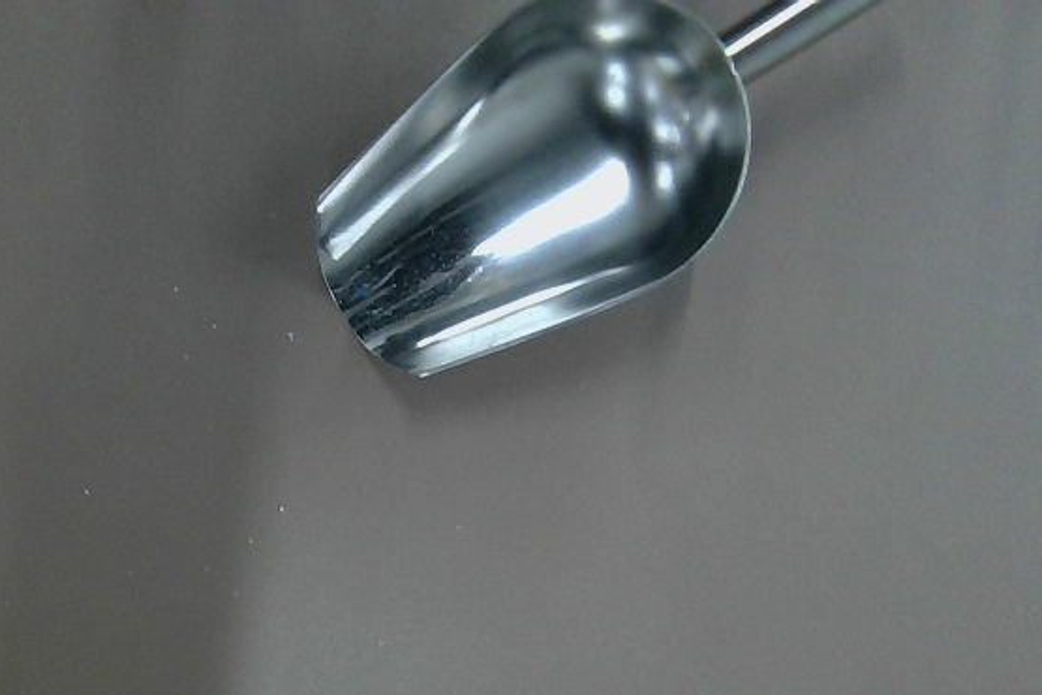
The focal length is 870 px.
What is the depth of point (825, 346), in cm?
32.4
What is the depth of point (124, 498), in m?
0.317
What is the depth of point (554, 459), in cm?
32.3
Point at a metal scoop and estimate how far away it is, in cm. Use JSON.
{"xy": [567, 164], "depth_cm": 29.1}
